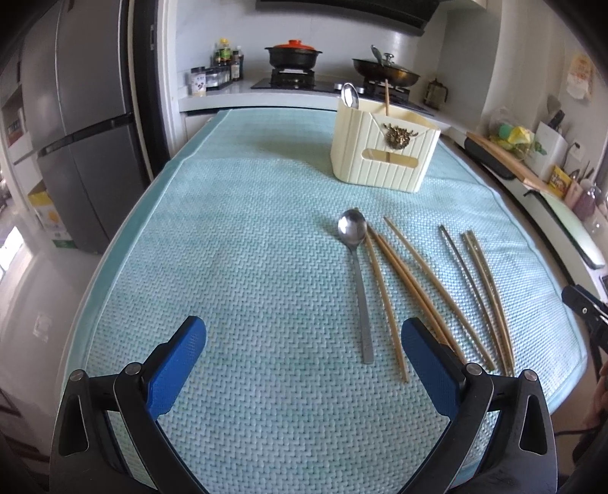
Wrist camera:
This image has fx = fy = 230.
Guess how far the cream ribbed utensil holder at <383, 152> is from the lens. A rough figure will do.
About 33 centimeters

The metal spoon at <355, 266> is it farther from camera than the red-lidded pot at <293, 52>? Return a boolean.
False

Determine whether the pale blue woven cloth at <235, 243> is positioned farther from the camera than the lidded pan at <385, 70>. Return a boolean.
False

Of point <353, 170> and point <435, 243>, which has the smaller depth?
Point <435, 243>

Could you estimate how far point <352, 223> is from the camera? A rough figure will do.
About 27 centimeters

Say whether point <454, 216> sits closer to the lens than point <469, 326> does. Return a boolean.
False

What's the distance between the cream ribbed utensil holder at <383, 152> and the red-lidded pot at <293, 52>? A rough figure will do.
About 77 centimeters

